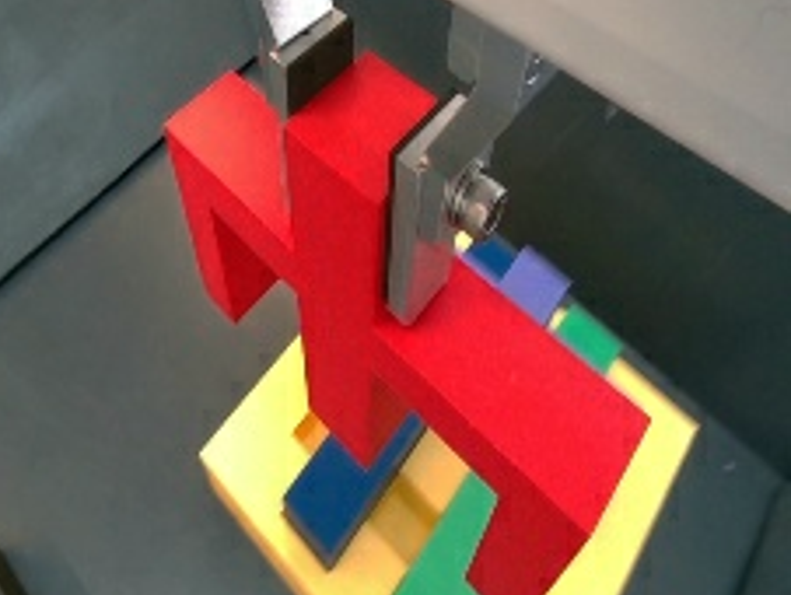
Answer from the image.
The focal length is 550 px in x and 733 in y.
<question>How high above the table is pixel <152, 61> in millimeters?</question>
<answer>38</answer>
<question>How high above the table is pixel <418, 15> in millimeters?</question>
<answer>88</answer>
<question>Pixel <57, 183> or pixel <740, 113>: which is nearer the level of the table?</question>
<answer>pixel <57, 183></answer>
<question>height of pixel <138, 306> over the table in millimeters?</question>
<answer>0</answer>
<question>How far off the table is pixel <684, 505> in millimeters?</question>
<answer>0</answer>
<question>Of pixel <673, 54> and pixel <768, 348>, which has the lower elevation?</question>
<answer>pixel <768, 348></answer>
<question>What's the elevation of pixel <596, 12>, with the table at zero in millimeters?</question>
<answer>339</answer>
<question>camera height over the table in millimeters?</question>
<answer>379</answer>
